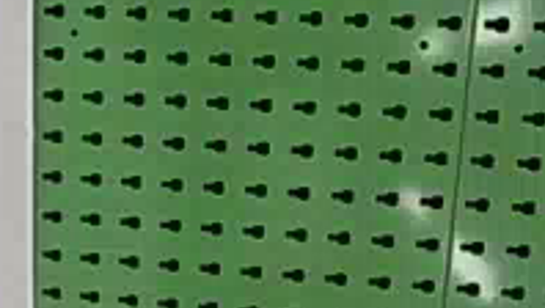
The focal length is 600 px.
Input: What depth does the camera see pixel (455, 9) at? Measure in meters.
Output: 0.679 m
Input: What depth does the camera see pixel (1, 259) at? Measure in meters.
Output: 0.626 m
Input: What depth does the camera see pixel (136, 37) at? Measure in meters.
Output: 0.680 m
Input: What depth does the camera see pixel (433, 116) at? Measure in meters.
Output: 0.695 m
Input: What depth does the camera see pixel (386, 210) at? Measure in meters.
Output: 0.703 m
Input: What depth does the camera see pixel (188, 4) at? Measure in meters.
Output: 0.677 m
